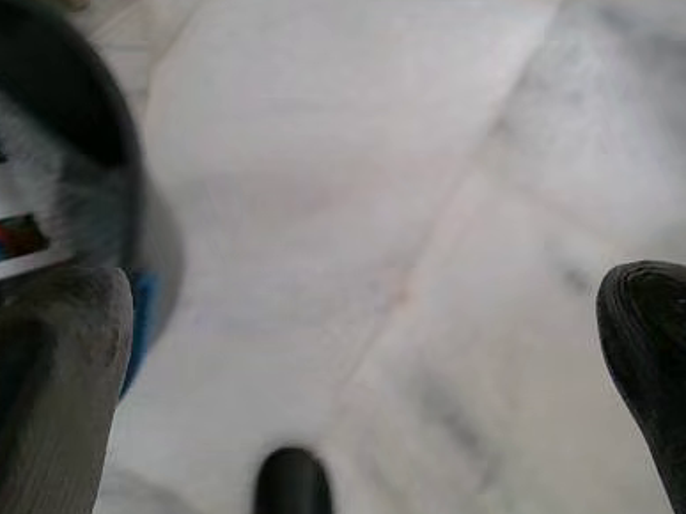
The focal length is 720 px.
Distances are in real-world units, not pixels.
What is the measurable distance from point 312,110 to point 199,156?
11.6 centimetres

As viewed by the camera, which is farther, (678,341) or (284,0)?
(284,0)

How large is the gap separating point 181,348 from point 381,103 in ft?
0.96

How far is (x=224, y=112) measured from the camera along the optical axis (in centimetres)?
67.3

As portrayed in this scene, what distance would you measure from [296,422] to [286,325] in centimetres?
8.5

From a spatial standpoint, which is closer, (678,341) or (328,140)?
(678,341)

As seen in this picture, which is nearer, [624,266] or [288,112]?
[624,266]

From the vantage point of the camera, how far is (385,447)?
62.9cm

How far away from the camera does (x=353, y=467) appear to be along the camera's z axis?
62.7 centimetres

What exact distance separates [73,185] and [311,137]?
0.26 metres

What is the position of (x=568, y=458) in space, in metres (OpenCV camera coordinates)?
(0.186, 0.169, 0.629)

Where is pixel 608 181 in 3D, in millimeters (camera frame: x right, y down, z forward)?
(235, -67, 667)

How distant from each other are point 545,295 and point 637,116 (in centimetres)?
18.6

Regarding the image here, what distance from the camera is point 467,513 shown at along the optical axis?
0.62 metres

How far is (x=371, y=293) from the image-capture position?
649 millimetres

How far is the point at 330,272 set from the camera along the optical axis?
0.65 m

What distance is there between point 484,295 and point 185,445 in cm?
29.7

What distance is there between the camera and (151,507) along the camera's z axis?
0.62 metres

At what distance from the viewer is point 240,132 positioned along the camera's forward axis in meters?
0.67

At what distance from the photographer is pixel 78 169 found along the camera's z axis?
468 millimetres

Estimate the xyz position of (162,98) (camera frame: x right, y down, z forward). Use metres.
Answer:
(-0.175, -0.153, 0.675)
